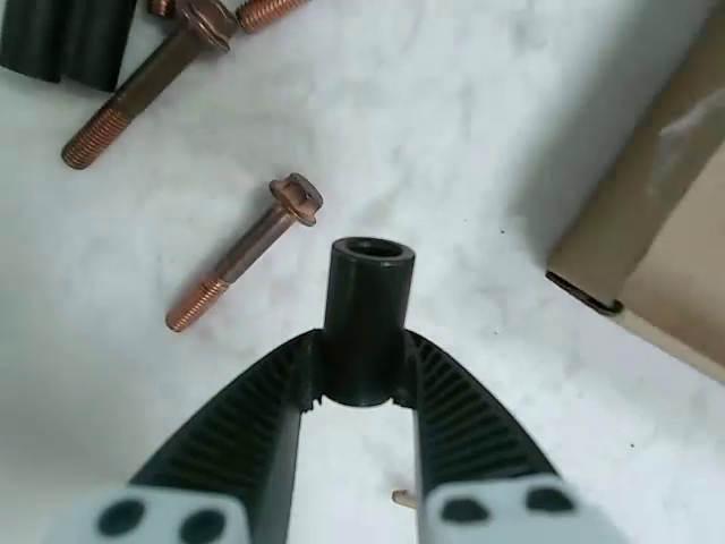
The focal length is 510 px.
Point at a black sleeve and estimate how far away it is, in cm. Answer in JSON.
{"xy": [368, 299], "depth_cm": 11.0}
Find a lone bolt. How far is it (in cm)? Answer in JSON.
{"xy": [244, 269], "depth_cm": 17.6}
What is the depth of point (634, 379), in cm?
19.5
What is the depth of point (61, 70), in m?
0.158
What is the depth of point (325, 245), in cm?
18.2
